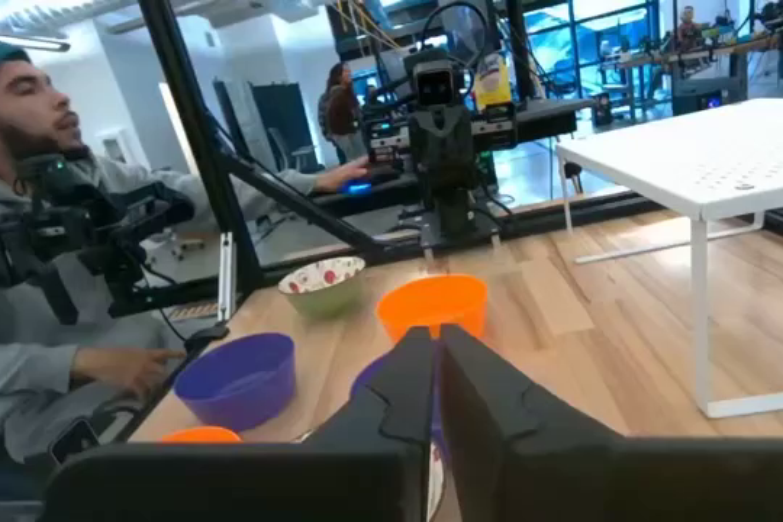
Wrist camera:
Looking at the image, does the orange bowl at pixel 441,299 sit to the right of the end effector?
yes
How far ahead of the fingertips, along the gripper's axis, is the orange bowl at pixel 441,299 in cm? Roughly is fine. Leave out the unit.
38
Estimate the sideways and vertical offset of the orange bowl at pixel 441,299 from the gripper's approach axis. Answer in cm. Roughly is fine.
4 right / 16 down
